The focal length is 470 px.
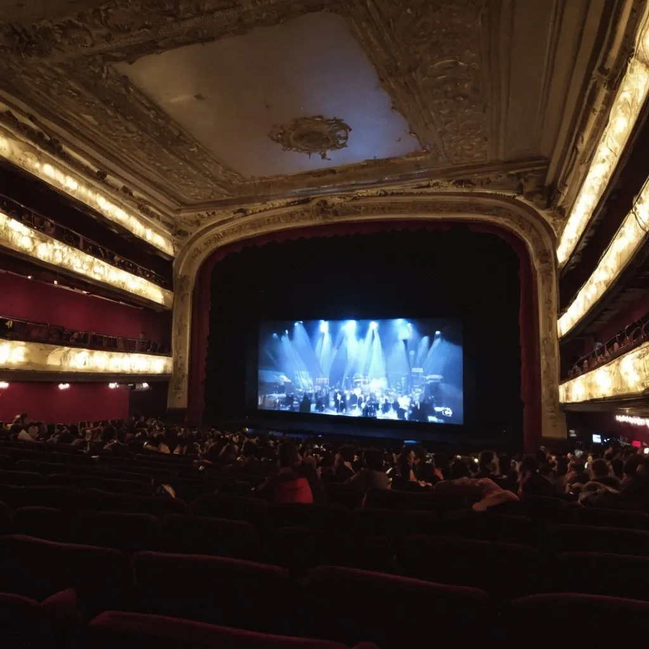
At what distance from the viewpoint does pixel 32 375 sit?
34.5ft

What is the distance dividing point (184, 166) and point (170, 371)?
7152 millimetres

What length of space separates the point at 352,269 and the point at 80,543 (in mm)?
13568

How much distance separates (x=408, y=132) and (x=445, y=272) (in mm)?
5900

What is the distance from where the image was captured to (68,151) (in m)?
10.3

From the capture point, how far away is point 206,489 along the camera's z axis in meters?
4.08

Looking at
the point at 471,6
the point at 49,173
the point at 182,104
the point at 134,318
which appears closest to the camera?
the point at 471,6

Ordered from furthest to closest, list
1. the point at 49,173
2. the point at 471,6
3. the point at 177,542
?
the point at 49,173, the point at 471,6, the point at 177,542

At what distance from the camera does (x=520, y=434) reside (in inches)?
520

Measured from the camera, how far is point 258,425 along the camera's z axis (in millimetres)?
16734

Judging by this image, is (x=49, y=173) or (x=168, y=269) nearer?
(x=49, y=173)

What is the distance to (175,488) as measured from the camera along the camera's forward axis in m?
4.24

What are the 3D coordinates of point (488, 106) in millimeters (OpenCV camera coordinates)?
(2836, -3779, 8219)

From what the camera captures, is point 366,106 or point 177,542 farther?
point 366,106

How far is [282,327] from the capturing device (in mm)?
16828

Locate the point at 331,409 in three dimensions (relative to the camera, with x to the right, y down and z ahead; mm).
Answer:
(243, 2837, 15805)

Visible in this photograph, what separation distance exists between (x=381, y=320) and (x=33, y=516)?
13.2 metres

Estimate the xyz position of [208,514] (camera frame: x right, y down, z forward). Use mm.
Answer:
(-742, 1215, 3029)

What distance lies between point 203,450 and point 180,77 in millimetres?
6550

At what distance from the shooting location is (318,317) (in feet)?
53.1

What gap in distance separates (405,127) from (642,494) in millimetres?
7418

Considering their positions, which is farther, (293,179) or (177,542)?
(293,179)

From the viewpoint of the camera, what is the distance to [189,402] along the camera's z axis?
51.0ft
